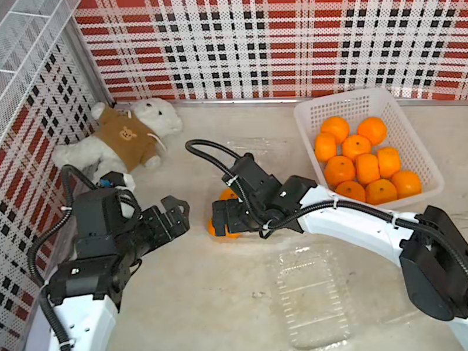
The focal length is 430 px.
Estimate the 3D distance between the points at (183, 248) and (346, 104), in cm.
53.9
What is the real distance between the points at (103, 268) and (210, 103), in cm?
80.8
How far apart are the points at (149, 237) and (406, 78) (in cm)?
86.2
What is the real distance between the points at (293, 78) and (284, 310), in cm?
65.1
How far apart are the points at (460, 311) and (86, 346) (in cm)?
44.5
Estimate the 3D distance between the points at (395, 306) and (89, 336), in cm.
60.5
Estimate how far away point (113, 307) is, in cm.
53.1
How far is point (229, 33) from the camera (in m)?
1.11
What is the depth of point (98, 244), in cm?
58.0
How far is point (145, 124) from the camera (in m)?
1.08
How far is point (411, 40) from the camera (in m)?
1.15
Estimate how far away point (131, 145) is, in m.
1.05
